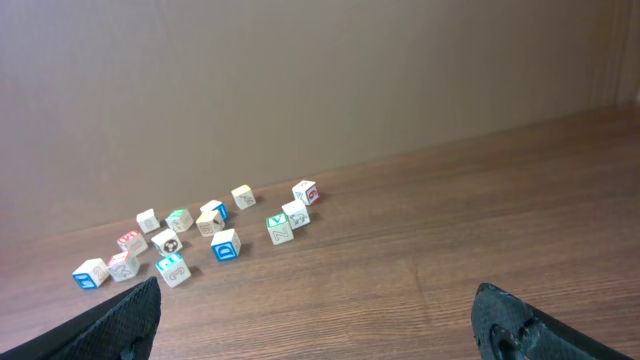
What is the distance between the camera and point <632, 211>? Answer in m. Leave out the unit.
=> 0.344
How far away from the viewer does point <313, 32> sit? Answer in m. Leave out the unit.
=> 0.533
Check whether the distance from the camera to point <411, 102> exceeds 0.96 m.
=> No.
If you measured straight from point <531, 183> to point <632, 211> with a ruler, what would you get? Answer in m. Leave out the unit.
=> 0.106
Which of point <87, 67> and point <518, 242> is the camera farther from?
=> point <87, 67>
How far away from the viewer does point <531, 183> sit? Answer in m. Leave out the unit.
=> 0.433
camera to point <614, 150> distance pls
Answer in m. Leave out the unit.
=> 0.454
